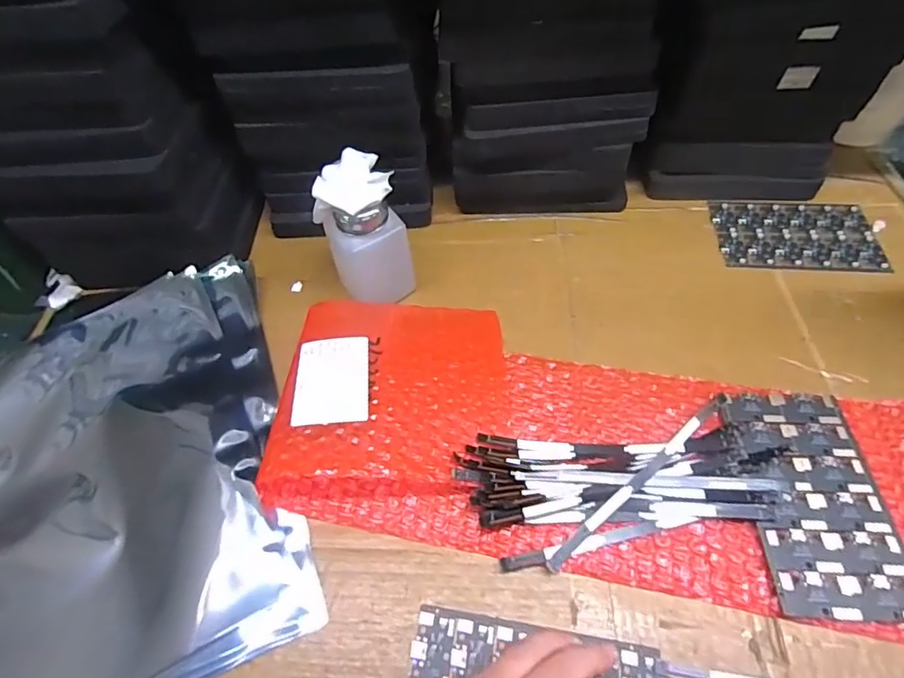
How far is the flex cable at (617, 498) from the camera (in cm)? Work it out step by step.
Edges: (503, 571), (724, 402)
True size ≈ 18.0 cm
Size in pixels = √((724 - 503)² + (571 - 402)²) = 278 px
Focal length ≈ 520 px
Depth = focal length · true size / size in pixels = 520 · 18.0 / 278 = 33.7 cm
